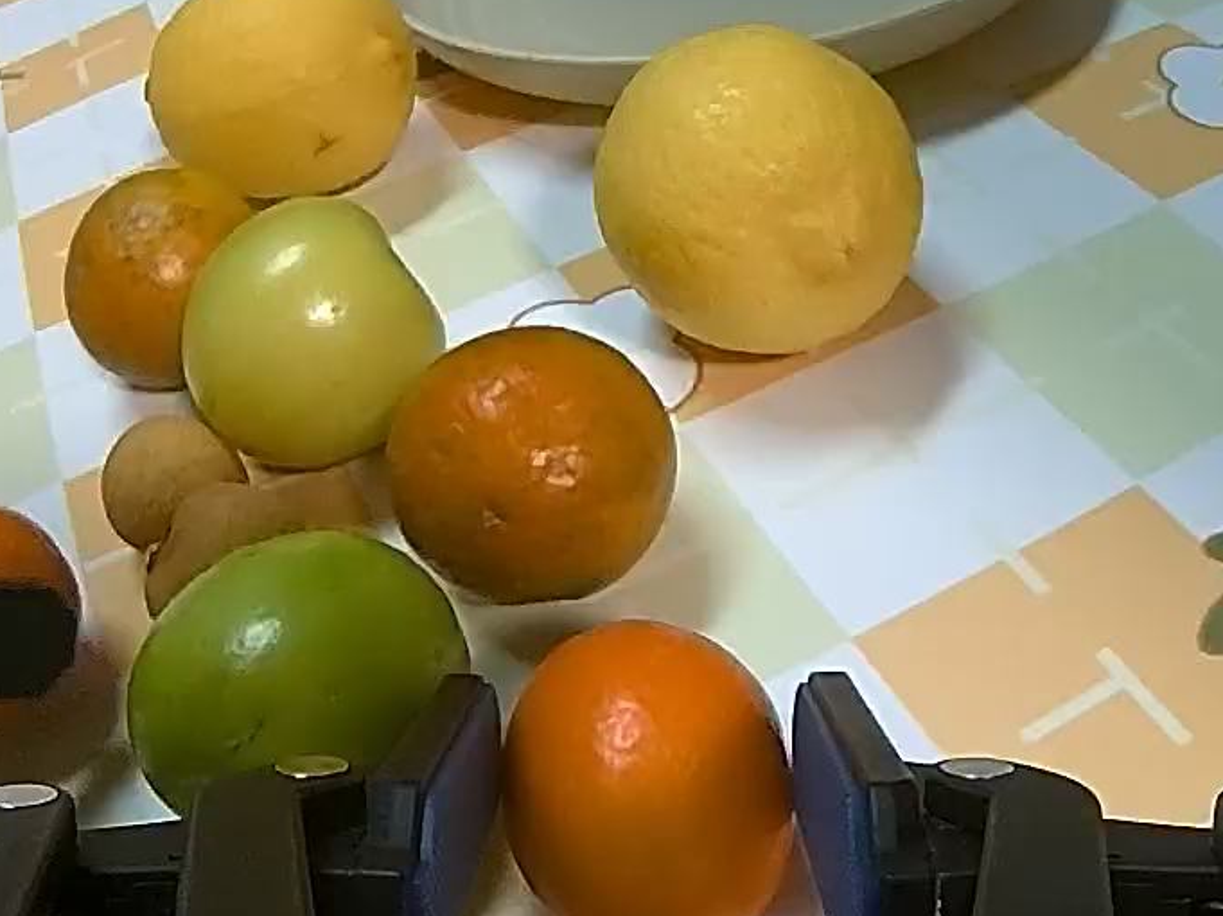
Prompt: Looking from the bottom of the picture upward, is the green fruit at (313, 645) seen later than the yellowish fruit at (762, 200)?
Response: no

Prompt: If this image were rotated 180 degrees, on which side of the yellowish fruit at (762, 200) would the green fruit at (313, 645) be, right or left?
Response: right

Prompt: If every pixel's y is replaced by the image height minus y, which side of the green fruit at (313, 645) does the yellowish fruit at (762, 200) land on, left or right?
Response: right

